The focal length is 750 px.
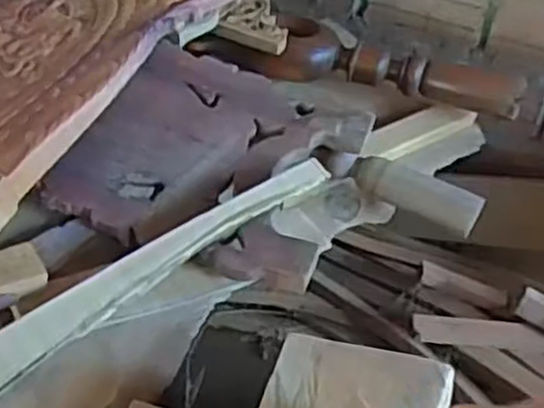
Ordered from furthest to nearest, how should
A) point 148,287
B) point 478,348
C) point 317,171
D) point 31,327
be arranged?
point 478,348, point 317,171, point 148,287, point 31,327

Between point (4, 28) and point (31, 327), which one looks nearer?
point (31, 327)

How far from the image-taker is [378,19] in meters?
1.184

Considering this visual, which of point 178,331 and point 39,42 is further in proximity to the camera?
point 39,42

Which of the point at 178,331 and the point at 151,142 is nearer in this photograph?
the point at 178,331

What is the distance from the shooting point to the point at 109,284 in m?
0.639

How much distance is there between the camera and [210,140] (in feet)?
2.677

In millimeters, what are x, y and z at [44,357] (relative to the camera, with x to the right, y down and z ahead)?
(-190, 129, 605)

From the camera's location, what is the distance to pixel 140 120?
0.817m

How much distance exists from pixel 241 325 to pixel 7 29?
510mm

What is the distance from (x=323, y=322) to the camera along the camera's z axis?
101.3 cm

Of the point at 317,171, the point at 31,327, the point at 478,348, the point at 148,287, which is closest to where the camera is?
the point at 31,327

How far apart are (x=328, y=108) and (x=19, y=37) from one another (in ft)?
1.166

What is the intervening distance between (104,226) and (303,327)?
40.4 cm

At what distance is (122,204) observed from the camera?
745 mm

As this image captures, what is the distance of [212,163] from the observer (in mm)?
796

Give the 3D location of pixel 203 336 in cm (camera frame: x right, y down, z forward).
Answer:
(-9.9, 19.0, 107.6)

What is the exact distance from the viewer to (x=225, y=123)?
835mm

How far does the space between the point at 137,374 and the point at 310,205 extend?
0.306 m

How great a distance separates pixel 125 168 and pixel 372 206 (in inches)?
12.08

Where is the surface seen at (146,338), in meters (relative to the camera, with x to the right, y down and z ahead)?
(-0.116, 0.125, 0.686)

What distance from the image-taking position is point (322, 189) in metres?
0.878

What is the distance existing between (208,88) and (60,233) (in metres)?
0.256
